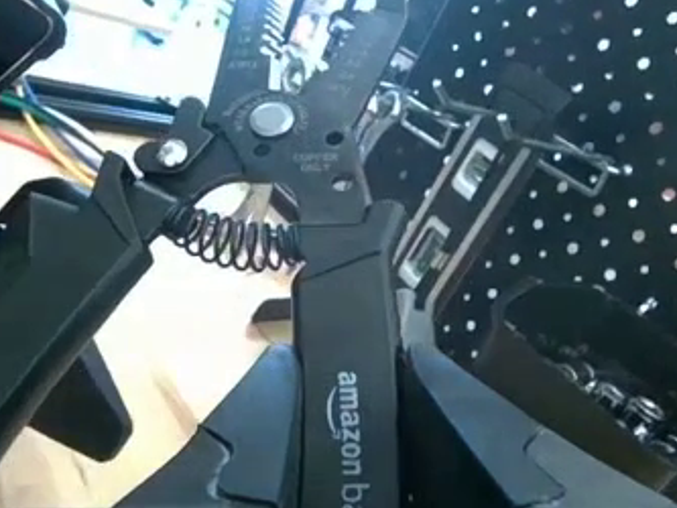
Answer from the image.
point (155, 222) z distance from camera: 11 centimeters.
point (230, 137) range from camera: 12 centimeters.
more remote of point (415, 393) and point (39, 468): Point (39, 468).
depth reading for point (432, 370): 9 centimeters.
